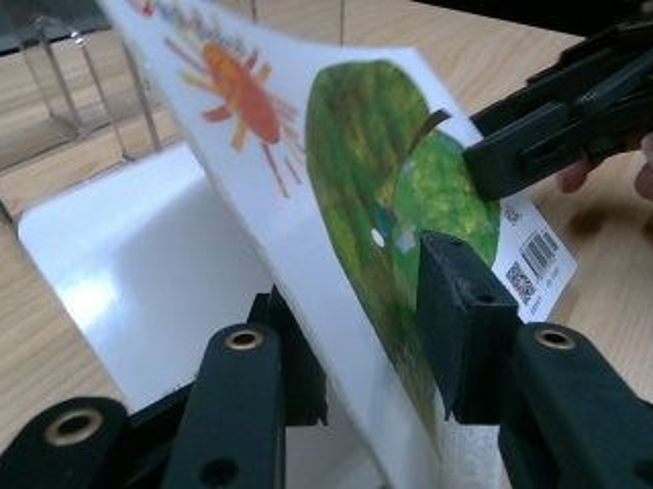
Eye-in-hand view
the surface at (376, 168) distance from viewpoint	0.148 m
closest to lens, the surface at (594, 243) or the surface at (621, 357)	the surface at (621, 357)
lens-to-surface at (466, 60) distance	0.416 m
